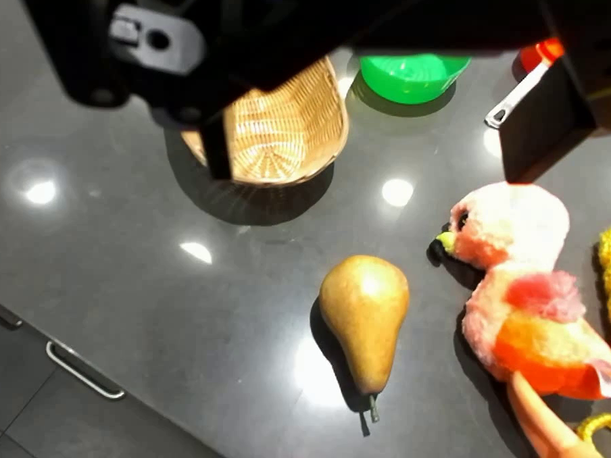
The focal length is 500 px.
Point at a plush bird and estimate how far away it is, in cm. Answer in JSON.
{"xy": [572, 352], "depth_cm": 33.3}
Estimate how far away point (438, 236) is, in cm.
44.8
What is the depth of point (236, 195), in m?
0.472
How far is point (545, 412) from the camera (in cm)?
34.1
